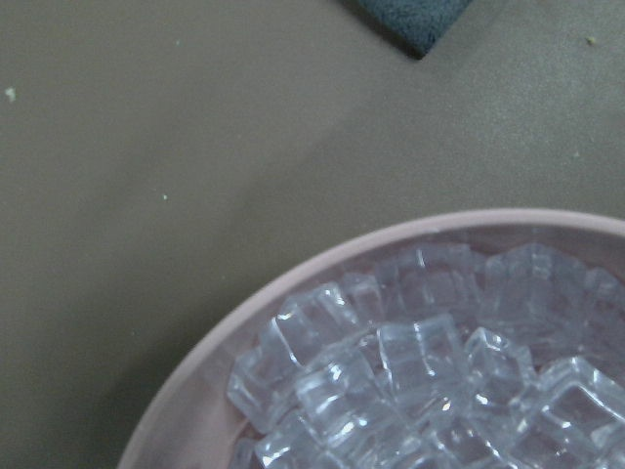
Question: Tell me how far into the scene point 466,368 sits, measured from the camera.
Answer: Looks like 157 mm.

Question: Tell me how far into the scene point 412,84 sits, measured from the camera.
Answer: Looks like 199 mm.

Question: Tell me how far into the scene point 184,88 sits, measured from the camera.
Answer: Looks like 202 mm.

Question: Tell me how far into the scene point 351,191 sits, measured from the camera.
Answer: Looks like 201 mm.

